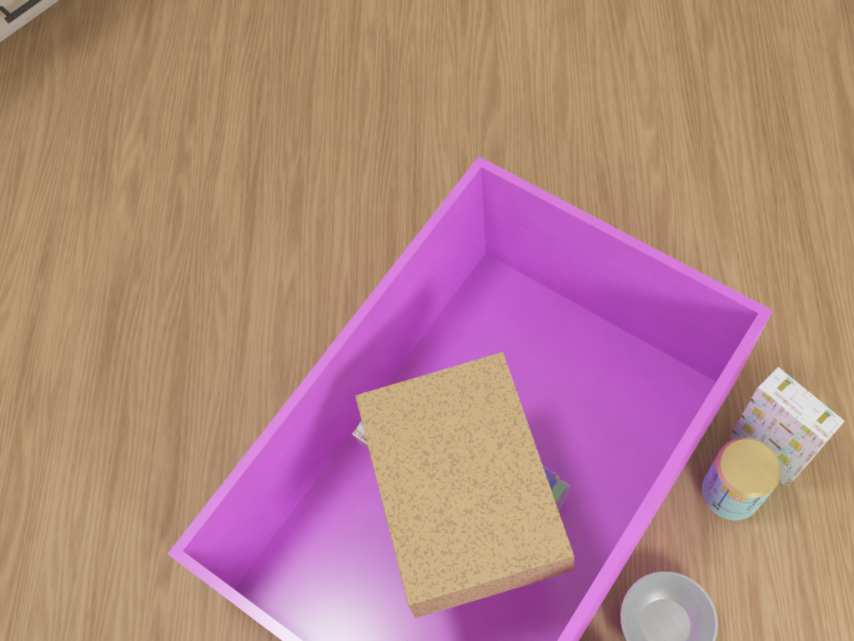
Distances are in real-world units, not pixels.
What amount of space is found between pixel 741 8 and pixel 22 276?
119.3cm

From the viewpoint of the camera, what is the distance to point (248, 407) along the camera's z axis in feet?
4.532

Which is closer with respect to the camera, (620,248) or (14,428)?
(620,248)

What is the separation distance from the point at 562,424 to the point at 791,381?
30.6 cm

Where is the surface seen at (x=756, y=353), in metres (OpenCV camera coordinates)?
(0.443, 0.044, 1.359)

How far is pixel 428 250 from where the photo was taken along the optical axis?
49.23 inches

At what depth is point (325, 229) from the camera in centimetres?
149.6

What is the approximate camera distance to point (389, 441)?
112.5cm

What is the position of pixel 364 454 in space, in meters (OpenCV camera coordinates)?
(-0.082, 0.177, 1.336)

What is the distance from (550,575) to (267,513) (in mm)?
367

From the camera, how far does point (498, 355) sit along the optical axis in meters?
1.161

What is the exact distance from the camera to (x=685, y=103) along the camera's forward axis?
154.5 cm

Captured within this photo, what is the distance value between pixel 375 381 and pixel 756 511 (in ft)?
1.665

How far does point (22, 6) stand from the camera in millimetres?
1643

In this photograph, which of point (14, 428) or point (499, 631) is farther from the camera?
point (14, 428)

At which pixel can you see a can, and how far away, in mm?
(740, 478), 1176 mm

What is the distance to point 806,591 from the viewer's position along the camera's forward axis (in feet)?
4.005

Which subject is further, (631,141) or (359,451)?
(631,141)
